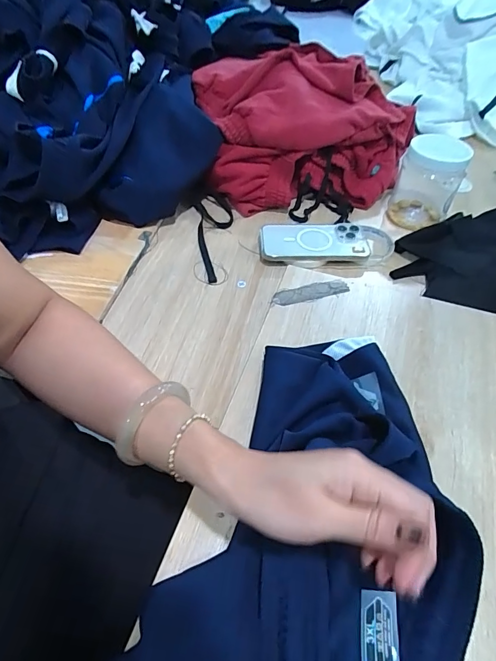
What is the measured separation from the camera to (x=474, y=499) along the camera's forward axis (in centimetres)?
34.3

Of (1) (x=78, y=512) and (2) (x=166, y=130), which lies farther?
(2) (x=166, y=130)

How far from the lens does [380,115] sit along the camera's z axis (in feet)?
2.131

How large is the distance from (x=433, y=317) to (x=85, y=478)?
0.429m

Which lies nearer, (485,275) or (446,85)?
(485,275)

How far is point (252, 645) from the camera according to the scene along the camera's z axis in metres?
0.252

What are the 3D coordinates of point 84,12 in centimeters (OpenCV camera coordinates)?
(-24.7, -48.0, 59.4)

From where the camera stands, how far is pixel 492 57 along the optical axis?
0.905 metres

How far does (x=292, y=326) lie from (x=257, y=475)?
24.6cm

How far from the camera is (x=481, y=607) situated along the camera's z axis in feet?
0.958

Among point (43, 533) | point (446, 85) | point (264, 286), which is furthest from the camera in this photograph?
point (446, 85)

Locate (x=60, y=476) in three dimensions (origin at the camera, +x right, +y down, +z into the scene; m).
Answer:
(-0.175, 0.137, 0.367)

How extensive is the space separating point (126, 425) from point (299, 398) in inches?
6.33

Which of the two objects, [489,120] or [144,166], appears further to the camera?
[489,120]

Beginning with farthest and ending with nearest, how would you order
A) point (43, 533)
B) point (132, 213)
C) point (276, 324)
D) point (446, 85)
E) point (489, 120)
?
1. point (446, 85)
2. point (489, 120)
3. point (132, 213)
4. point (276, 324)
5. point (43, 533)

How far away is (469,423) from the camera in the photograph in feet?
1.269

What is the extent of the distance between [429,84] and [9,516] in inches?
45.96

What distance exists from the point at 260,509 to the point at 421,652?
0.148 m

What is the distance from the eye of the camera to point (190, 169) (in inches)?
24.37

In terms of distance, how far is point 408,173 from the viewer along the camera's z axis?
0.647m

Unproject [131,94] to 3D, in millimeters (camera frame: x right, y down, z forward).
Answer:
(-185, -375, 624)

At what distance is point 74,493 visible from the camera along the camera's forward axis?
35.6 centimetres

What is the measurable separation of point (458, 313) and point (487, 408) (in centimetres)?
13.5
